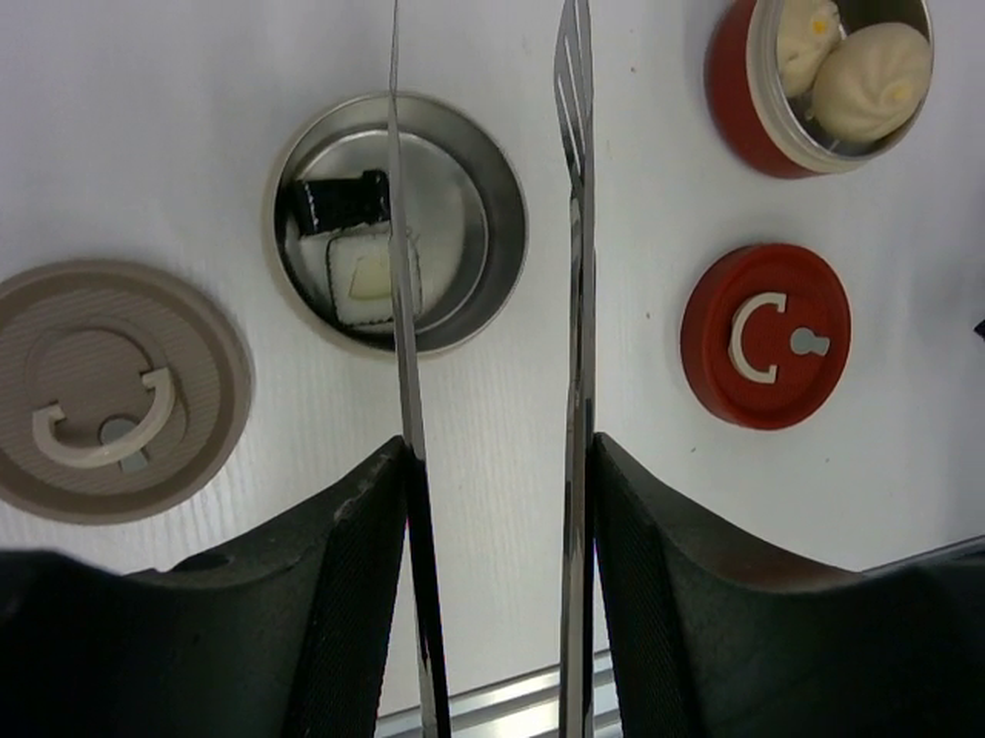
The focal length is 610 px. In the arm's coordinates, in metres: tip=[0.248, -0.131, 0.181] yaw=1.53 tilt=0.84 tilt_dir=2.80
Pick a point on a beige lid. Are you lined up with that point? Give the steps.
Beige lid: pixel (125, 369)
Going straight down, the gripper lands at: (392, 380)
Gap right in the picture ≈ -0.118 m
Gap up in the picture ≈ 0.010 m
Picture right, in the arm's axes = (cos(yaw), sin(yaw)) = (cos(1.53), sin(1.53)) = (0.041, 0.999)
Picture up, in the arm's axes = (-sin(yaw), cos(yaw)) = (-0.999, 0.041)
Move = gap right · picture right + gap up · picture up = -0.118 · (0.041, 0.999) + 0.010 · (-0.999, 0.041) = (-0.015, -0.117) m
Goal = tip + move = (0.248, -0.131) + (-0.015, -0.117) = (0.233, -0.248) m
Distance to move = √((-0.015)² + (-0.117)²) = 0.118 m
Lined up (within 0.02 m)? 0.118 ≥ 0.02, so no
